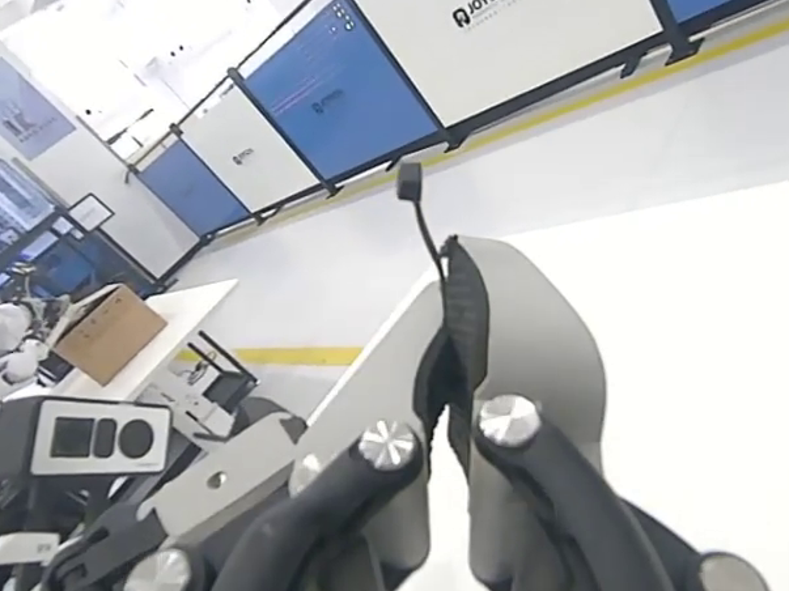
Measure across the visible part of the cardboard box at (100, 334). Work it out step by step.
Actual size ≈ 23.0 cm
Edges: (71, 364), (138, 297)
Size in the image = √((138 − 71)² + (364 − 297)²) = 95 px
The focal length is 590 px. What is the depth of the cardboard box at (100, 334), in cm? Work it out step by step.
Depth = focal length × actual size ÷ size in the image = 590 × 23.0 ÷ 95 = 142.8 cm
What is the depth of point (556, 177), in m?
2.23
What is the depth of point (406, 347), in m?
0.11
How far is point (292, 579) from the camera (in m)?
0.07
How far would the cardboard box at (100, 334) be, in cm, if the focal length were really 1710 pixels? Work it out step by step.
Depth = focal length × actual size ÷ size in the image = 1710 × 23.0 ÷ 95 = 414.0 cm
